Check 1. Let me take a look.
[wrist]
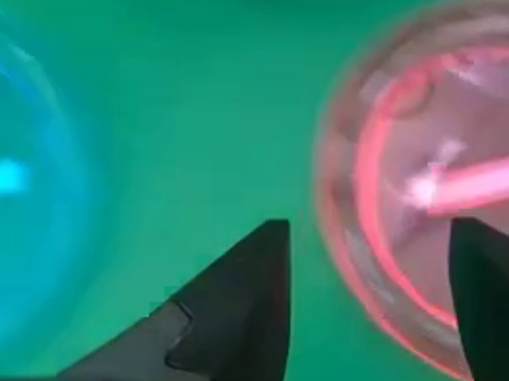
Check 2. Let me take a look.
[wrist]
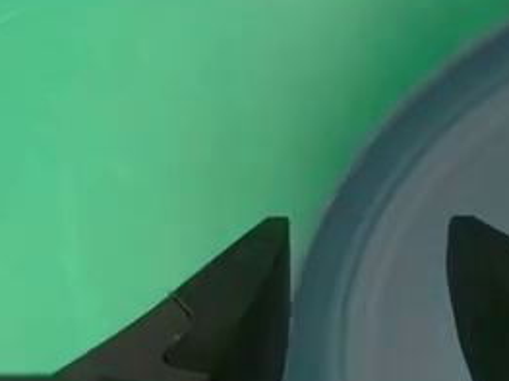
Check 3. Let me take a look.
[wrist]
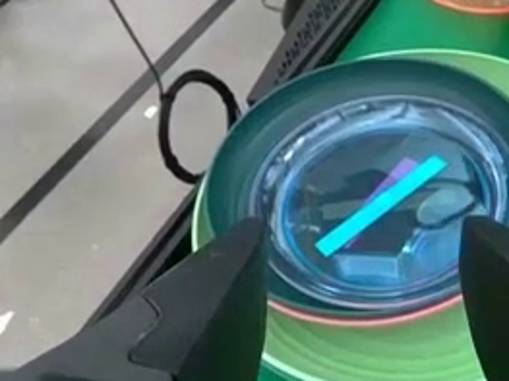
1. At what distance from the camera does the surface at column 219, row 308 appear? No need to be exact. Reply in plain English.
I'd say 3 in.
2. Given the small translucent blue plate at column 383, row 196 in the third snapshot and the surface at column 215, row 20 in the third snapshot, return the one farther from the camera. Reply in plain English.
That would be the surface at column 215, row 20 in the third snapshot.
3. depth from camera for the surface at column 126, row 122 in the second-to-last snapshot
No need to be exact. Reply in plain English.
The camera is 7 in from the surface at column 126, row 122 in the second-to-last snapshot.
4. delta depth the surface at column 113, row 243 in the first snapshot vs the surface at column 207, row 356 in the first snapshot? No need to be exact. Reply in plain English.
That's about 7 in.
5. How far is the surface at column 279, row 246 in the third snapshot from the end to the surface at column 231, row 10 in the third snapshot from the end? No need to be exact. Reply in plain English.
That's roughly 7 in.
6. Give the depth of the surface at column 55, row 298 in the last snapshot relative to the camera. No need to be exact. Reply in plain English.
61 in or so.
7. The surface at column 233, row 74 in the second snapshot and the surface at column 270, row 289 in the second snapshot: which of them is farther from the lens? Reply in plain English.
Farther: the surface at column 233, row 74 in the second snapshot
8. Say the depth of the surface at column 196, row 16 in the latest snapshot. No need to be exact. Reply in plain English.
Roughly 87 in.
